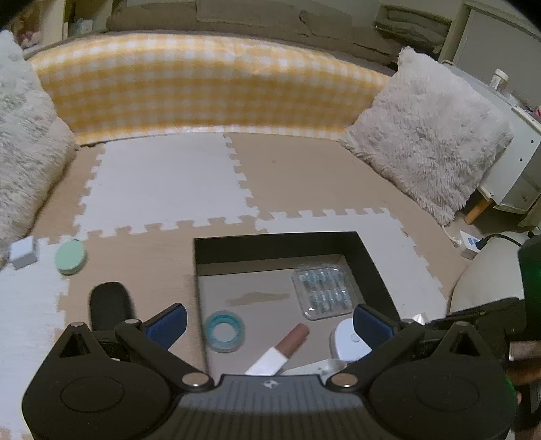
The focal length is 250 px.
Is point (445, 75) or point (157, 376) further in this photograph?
point (445, 75)

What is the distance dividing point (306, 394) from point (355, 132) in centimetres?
67.5

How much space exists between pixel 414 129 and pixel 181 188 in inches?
20.27

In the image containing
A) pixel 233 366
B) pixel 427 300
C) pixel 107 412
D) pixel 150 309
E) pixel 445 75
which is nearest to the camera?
pixel 107 412

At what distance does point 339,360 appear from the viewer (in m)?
0.231

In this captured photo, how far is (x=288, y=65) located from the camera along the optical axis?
0.431 meters

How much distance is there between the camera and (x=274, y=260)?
31.0 centimetres

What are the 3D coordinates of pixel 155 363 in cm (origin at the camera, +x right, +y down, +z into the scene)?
(-3.5, 3.6, 6.6)

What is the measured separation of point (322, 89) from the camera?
49.7cm

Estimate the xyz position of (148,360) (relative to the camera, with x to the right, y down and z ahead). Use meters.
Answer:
(-0.038, 0.036, 0.067)

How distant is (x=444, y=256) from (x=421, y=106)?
13.63 inches

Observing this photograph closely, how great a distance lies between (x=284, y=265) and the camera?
321 mm

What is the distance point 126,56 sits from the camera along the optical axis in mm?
312

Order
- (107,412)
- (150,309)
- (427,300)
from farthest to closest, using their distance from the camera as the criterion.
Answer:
1. (427,300)
2. (150,309)
3. (107,412)

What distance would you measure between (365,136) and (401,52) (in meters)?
0.303

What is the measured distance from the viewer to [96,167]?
0.393m

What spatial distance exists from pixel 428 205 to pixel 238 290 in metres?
0.492

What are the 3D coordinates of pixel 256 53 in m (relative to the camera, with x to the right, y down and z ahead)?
(-0.027, -0.394, 0.403)

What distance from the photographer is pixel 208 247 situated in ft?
0.859

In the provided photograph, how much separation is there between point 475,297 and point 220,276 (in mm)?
375

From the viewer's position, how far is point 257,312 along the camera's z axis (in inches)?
11.08

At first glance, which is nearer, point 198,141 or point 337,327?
point 337,327

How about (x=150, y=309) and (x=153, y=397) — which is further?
(x=150, y=309)
